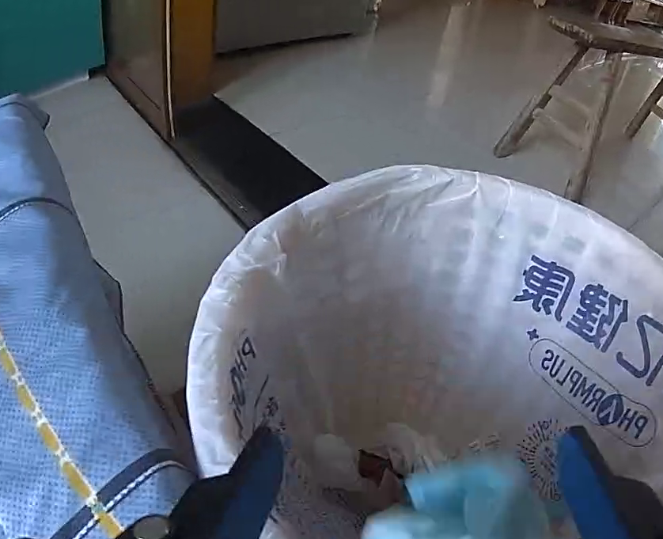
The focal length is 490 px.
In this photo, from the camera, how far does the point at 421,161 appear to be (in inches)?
48.70

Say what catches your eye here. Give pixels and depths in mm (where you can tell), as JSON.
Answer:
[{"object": "white printed bag", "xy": [596, 245], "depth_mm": 280}, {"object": "crumpled blue cloth", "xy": [461, 538]}]

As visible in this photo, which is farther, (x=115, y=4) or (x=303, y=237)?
(x=115, y=4)

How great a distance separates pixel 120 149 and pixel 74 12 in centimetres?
63.8

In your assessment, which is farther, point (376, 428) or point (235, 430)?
point (376, 428)

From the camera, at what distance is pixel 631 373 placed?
0.857 ft

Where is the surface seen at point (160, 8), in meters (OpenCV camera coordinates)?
(-0.440, -0.633, 1.015)

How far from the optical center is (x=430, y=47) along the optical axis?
6.483 ft

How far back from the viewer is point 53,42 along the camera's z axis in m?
1.305

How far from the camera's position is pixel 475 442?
35.6 centimetres

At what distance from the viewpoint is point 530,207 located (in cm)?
29.2

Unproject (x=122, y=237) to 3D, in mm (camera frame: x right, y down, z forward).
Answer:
(-433, -71, 937)

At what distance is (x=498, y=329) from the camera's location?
334mm

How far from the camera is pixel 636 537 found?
6.2 cm

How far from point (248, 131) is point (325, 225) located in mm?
1067

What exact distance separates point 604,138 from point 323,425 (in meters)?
1.692

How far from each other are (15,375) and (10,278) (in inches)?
2.16

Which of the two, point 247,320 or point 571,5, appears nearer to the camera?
point 247,320
